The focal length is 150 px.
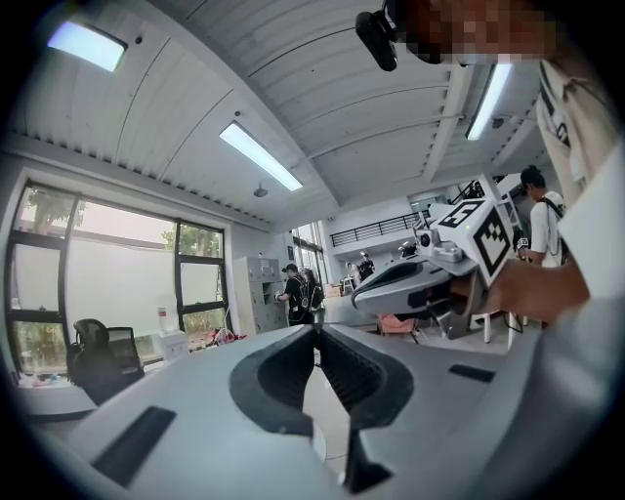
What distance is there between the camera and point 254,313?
2.29 meters

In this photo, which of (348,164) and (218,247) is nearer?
(348,164)

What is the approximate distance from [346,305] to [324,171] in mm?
3966

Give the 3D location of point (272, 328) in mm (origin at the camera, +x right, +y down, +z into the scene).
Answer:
(-800, 1468, 2552)

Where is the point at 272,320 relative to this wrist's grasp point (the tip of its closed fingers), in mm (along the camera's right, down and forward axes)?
(-817, 1281, 2507)

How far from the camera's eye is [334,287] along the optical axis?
21.168ft

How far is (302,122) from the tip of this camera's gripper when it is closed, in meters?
1.89

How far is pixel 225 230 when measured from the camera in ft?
9.33

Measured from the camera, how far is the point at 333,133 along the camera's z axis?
4.877 ft

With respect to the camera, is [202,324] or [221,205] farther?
[221,205]

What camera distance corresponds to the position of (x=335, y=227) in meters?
6.61

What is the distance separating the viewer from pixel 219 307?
2396mm

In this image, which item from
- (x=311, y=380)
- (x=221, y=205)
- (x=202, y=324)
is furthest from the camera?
(x=221, y=205)

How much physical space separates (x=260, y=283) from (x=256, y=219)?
5.260 feet

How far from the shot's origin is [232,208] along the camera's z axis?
2721 millimetres

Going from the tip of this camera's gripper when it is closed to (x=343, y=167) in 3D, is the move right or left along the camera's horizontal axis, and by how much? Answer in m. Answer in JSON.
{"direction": "right", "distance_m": 0.441}

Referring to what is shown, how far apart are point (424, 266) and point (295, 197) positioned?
289.5 cm

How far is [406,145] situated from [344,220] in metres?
4.85

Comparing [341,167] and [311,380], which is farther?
[341,167]

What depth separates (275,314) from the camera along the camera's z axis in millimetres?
2734

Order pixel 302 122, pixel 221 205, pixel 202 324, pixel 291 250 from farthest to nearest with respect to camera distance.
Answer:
pixel 291 250
pixel 221 205
pixel 202 324
pixel 302 122

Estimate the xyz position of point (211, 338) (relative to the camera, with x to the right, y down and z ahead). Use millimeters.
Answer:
(-1821, 1528, 2042)

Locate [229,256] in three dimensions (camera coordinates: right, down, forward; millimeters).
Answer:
(-1683, 91, 2668)

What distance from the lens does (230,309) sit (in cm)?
250.6

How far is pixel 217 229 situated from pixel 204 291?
127.0 centimetres

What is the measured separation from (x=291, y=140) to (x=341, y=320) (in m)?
3.50

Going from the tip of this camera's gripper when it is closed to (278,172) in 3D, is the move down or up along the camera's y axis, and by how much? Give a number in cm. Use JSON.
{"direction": "up", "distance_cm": 98.7}
